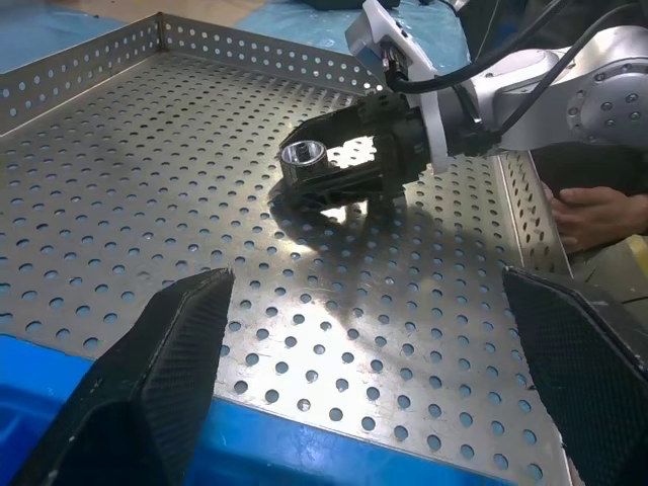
Give me the range from the camera to the spot at pixel 133,183.
(A) 139 mm
(B) 277 mm
(B)
Tell me the depth offset from the spot at pixel 150,326 to the spot at pixel 390,246.
(A) 194 mm
(B) 467 mm
(C) 724 mm
(D) 301 mm
(A)
How far would I have to move to get from the spot at pixel 14,85 to the spot at pixel 150,326 in a straight line?
(A) 337 mm
(B) 536 mm
(A)
Measured from the camera, is the spot at pixel 398,193 farther than the spot at pixel 341,375?
(A) No
(B) Yes
(B)
How far away from the viewer does the spot at pixel 502,184 sit?
(A) 344 mm
(B) 1404 mm
(C) 695 mm
(D) 2837 mm
(A)
Estimate the distance between the camera and the spot at pixel 14,85.
(A) 299 mm
(B) 457 mm
(A)
If you stretched a string from the spot at pixel 398,193 straight to the spot at pixel 341,375, how long would it be?
(A) 349 mm
(B) 132 mm
(C) 214 mm
(B)
how far away is the spot at pixel 502,184 from the spot at pixel 390,246
(A) 147 mm
(B) 315 mm
(A)
